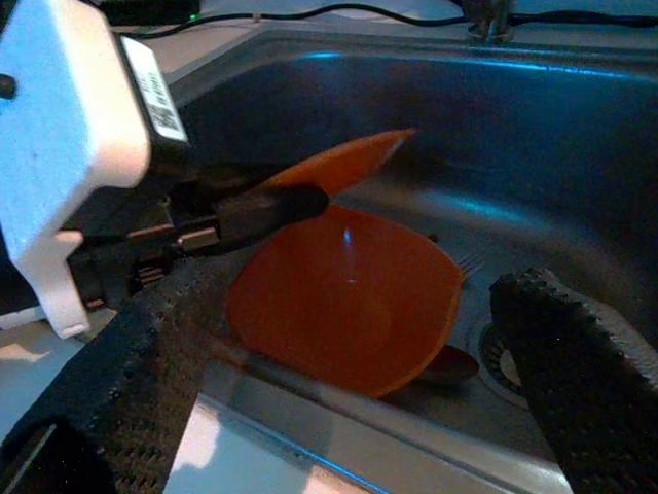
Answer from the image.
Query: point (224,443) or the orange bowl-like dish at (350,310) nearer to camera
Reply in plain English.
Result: The closer one is point (224,443).
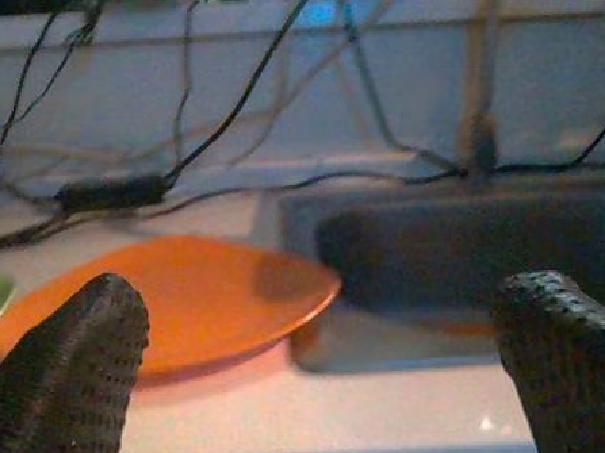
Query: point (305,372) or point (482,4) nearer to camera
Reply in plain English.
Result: The closer one is point (305,372).
